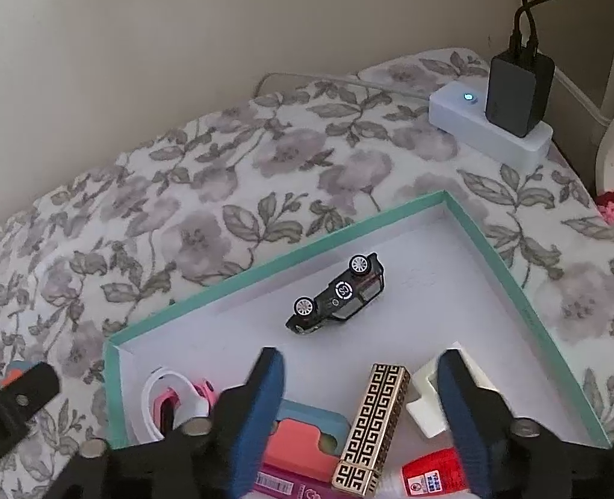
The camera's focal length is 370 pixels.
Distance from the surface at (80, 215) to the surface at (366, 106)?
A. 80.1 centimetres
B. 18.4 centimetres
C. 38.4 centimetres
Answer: C.
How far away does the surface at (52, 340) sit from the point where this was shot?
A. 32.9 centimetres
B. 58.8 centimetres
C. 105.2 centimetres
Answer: A.
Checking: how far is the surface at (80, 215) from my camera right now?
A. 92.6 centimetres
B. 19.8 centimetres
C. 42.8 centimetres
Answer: C.
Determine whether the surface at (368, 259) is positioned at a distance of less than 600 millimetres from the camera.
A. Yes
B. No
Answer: A.
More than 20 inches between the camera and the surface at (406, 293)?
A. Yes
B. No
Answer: B.
